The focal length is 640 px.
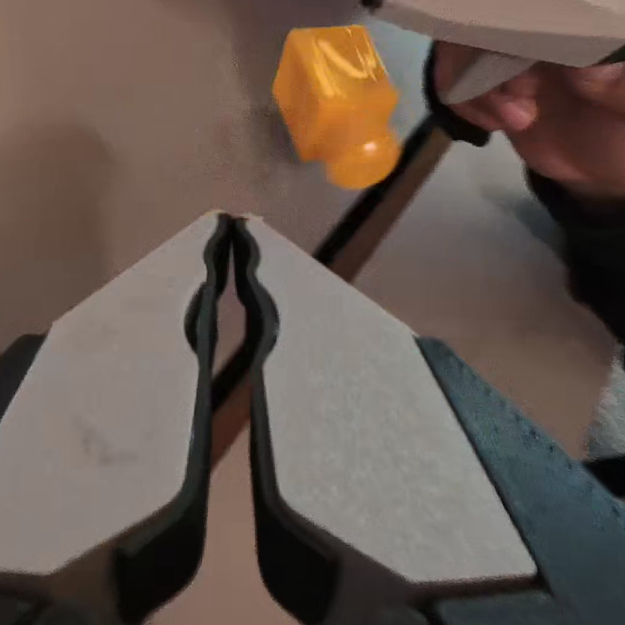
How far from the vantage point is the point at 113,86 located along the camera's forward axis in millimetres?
224

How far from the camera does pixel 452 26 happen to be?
0.147m

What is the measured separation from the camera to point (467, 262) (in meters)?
0.330

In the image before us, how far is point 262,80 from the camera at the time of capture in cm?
27.0

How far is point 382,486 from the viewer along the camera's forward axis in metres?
0.076

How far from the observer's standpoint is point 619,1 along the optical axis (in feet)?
0.521

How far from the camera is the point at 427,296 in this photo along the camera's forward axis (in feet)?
1.003
